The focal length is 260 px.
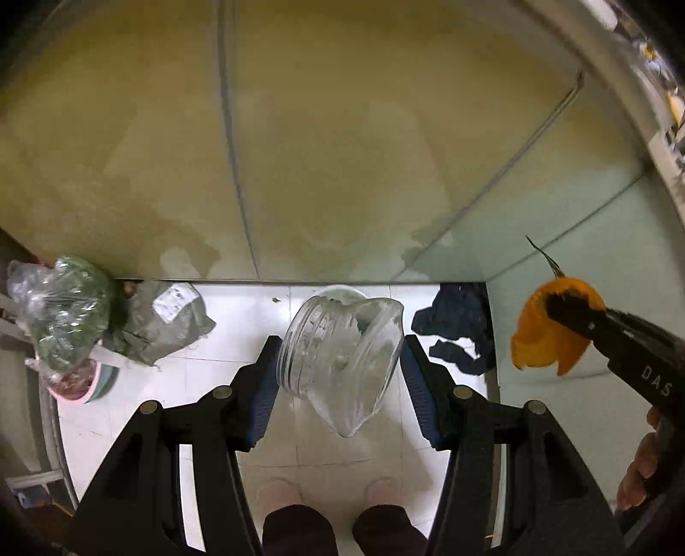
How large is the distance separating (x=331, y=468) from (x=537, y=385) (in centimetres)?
56.6

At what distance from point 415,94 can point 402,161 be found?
111 mm

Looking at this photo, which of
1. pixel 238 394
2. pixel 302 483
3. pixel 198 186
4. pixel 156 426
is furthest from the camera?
pixel 302 483

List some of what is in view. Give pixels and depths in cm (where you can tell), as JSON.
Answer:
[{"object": "grey wrapped parcel", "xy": [167, 321], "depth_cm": 53.6}, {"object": "white tiled floor", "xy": [171, 385], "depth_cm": 51.7}, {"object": "pink bowl", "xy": [77, 389]}, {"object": "clear plastic jar", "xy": [343, 364]}, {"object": "dark blue cloth", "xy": [463, 325], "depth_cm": 73.9}, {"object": "yellow-green cabinet doors", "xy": [343, 150], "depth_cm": 30.2}]

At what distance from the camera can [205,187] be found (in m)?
0.335

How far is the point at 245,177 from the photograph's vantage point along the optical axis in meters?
0.330

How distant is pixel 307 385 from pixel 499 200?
17.82 inches

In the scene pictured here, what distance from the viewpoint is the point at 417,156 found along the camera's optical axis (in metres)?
0.315

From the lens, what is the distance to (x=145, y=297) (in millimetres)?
527

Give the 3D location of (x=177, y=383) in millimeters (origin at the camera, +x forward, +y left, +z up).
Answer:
(523, 414, -269)

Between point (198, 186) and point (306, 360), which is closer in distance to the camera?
point (306, 360)

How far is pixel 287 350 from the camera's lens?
120 mm

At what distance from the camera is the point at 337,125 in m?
0.263

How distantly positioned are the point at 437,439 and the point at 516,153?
0.389 meters

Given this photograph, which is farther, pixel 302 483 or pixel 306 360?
pixel 302 483

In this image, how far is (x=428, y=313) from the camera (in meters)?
0.734

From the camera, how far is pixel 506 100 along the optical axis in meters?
0.207

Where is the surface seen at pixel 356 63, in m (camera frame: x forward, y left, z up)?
(0.185, -0.013, 0.197)
